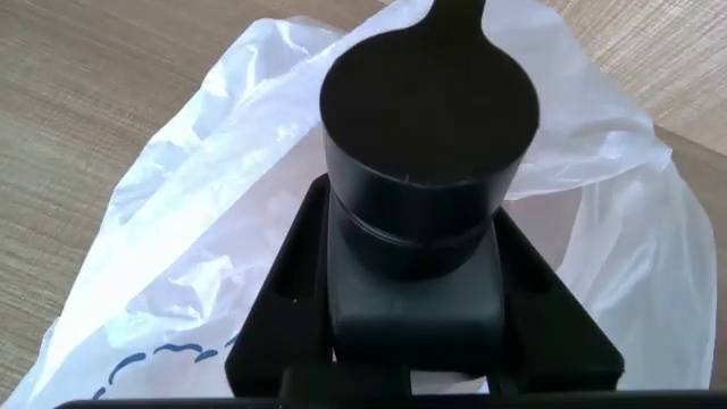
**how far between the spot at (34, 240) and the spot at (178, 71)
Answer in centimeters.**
~12.1 cm

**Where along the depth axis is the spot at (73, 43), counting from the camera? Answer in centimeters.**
~22.1 cm

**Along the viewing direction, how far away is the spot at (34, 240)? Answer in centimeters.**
~18.0 cm

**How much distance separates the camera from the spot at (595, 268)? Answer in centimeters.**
~23.5 cm

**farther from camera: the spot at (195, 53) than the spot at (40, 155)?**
yep

